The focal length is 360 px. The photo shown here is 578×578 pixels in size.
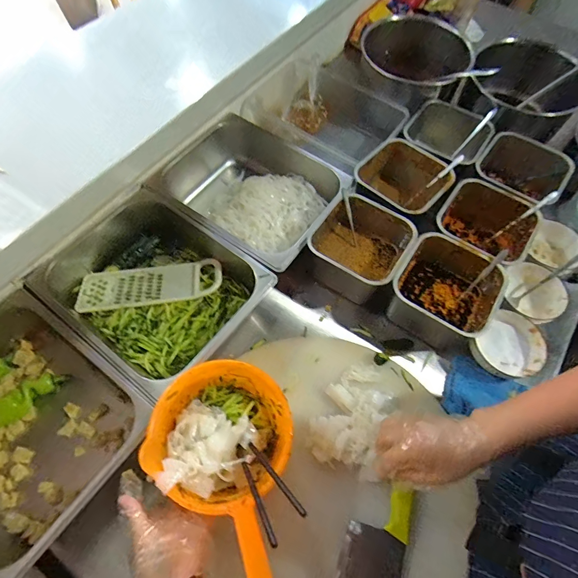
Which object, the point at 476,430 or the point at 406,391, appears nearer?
the point at 476,430

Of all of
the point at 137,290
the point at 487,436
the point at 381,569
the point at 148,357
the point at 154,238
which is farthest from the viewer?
the point at 154,238

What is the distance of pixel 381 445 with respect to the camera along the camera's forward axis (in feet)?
1.536

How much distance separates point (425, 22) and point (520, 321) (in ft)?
2.401

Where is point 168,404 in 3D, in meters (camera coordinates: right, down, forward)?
(-0.165, 0.159, 0.489)

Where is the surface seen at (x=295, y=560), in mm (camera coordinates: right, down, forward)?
(9, 375, 490)

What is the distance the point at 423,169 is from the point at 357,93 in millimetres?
263

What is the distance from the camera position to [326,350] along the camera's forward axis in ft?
2.078

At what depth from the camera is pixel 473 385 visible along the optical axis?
0.600 m

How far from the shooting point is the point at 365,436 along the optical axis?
531 millimetres

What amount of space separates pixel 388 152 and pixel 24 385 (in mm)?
774

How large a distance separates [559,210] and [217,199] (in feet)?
2.265

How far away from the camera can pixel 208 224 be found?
2.066 ft

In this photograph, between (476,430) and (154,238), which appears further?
(154,238)

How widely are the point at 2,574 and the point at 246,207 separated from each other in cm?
62.2

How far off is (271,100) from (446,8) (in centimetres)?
79.5

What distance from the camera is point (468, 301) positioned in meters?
0.639

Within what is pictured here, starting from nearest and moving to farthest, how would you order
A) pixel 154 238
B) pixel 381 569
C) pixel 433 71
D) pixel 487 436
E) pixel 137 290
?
pixel 487 436 → pixel 381 569 → pixel 137 290 → pixel 154 238 → pixel 433 71

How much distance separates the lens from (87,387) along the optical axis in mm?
622

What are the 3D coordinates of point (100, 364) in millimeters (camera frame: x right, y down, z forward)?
(-275, 110, 519)

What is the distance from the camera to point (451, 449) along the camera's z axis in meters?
0.413

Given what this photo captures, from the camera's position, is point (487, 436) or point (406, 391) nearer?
point (487, 436)

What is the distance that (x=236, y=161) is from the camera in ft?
2.680
